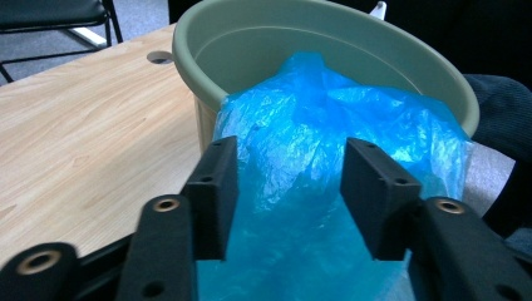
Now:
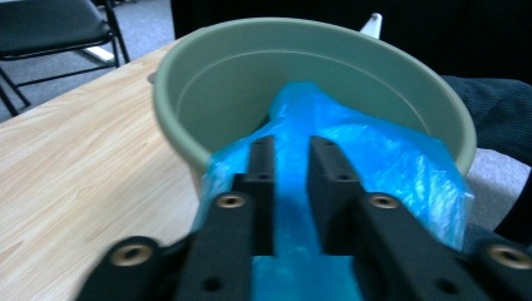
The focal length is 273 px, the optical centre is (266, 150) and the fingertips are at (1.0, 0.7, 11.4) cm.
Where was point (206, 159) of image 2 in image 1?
[222, 97]
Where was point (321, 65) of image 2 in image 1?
[327, 45]
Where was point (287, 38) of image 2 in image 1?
[295, 15]
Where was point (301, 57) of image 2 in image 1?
[307, 35]
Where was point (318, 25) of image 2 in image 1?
[327, 4]
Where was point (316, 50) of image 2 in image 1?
[323, 30]
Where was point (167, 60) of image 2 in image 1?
[184, 22]
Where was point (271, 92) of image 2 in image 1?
[274, 65]
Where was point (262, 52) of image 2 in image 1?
[269, 27]
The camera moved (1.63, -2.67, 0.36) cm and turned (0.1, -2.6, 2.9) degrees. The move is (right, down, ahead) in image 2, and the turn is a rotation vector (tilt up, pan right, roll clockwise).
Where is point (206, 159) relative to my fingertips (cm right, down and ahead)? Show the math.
In image 1: (222, 97)
Lens distortion: small
With the camera's turn undone = (222, 97) rotated by (-0.1, 2.6, -2.9) degrees = (232, 100)
Disparity in y = 100 − 159 = -59 px
Pixels from centre = 100 − 150 = -50 px
Depth = (focal length × move down − pixels from centre × move ahead) / disparity = (273 × (-2.67) − (-50) × 0.36) / (-59) = (-728.91 − (-18)) / (-59) = -710.91 / (-59) = 12.0 cm
Right of the camera = (x − centre x) × depth / focal length = (206 − 266) × 12.0 / 273 = -2.6 cm
Down from the camera = (y − centre y) × depth / focal length = (159 − 150) × 12.0 / 273 = 0.4 cm
From the fingertips = (right, down, depth) − fingertips = (-2.6, 0.4, 12.0) − (1.0, 0.7, 11.4) = (-3.6, -0.3, 0.6) cm
Would closing now pinch that exact spot? maybe
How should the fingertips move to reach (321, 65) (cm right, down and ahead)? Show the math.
In image 1: (327, 45)
Lens distortion: small
With the camera's turn undone = (327, 45) rotated by (-0.1, 2.6, -2.9) degrees = (335, 41)
Disparity in y = 41 − 65 = -24 px
Pixels from centre = 41 − 150 = -109 px
Depth = (focal length × move down − pixels from centre × move ahead) / disparity = (273 × (-2.67) − (-109) × 0.36) / (-24) = (-728.91 − (-39.24)) / (-24) = -689.67 / (-24) = 28.7 cm
Right of the camera = (x − centre x) × depth / focal length = (321 − 266) × 28.7 / 273 = 5.8 cm
Down from the camera = (y − centre y) × depth / focal length = (65 − 150) × 28.7 / 273 = -8.9 cm
From the fingertips = (right, down, depth) − fingertips = (5.8, -8.9, 28.7) − (1.0, 0.7, 11.4) = (4.8, -9.6, 17.3) cm
Would closing now pinch that exact spot? no
